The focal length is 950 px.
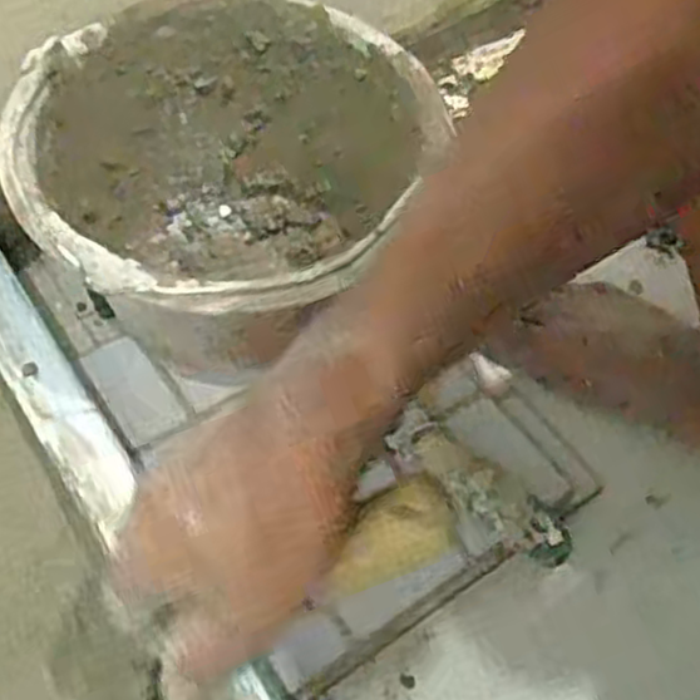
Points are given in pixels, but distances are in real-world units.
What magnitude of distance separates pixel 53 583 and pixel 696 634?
0.366 metres

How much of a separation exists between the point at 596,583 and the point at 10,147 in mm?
425

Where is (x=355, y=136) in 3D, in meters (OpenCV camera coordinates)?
(0.004, -0.152, 0.661)

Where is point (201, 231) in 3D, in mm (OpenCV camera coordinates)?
(-111, -89, 697)

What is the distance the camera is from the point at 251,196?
0.690 meters

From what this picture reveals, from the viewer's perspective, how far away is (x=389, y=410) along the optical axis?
13.98 inches

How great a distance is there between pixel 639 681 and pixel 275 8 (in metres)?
0.460

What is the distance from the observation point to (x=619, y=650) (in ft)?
1.915

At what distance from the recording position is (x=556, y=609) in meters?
0.591

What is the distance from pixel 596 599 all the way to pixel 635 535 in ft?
0.155

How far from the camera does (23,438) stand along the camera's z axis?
539 mm

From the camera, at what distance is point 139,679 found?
455mm

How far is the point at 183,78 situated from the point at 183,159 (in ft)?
0.213

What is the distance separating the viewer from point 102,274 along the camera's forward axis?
46.0 cm

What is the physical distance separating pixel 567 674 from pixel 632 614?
0.179ft

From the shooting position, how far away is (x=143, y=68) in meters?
0.597

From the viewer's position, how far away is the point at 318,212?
2.262ft

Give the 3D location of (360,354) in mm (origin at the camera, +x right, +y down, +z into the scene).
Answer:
(4, 1, 352)
